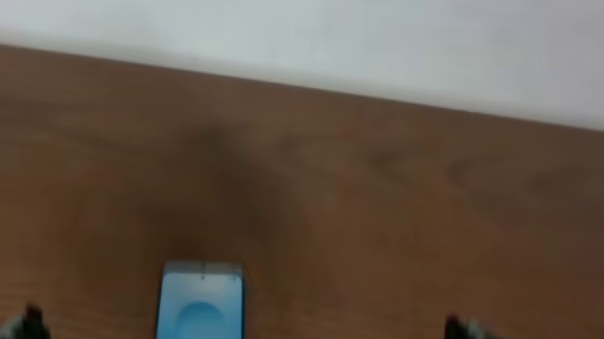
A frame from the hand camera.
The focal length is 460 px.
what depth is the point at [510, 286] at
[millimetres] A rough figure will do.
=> About 482 millimetres
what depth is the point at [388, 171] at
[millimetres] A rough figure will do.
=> About 527 millimetres
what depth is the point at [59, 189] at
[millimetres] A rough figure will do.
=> About 421 millimetres
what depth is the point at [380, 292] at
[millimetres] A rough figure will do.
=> About 444 millimetres
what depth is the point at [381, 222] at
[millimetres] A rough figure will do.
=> About 488 millimetres
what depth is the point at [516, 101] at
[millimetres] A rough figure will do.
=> About 614 millimetres
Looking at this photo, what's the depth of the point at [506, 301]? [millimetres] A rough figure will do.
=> About 470 millimetres
